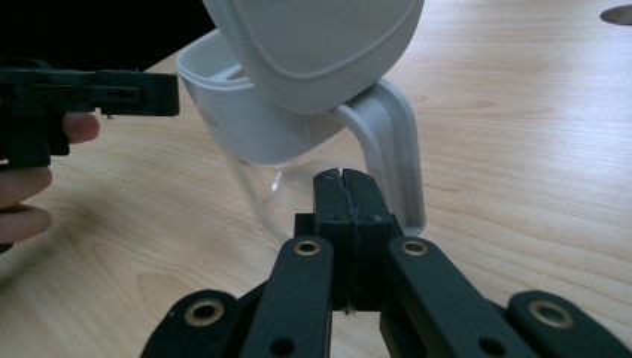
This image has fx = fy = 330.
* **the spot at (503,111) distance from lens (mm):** 230
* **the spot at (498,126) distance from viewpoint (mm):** 220
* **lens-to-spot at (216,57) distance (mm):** 163
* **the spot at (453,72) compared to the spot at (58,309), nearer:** spot at (58,309)
